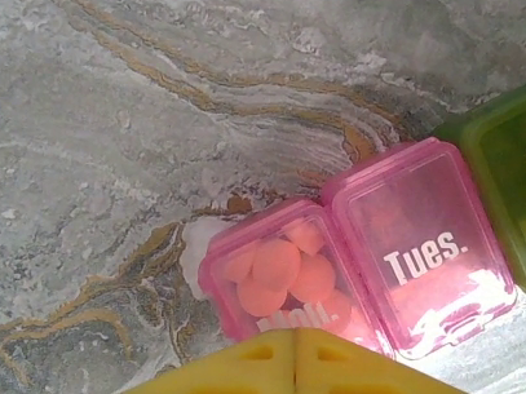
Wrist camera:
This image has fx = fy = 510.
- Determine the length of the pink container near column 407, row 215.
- 1.7 in
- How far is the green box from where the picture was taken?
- 3.9 in
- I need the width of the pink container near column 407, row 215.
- 1.1 in
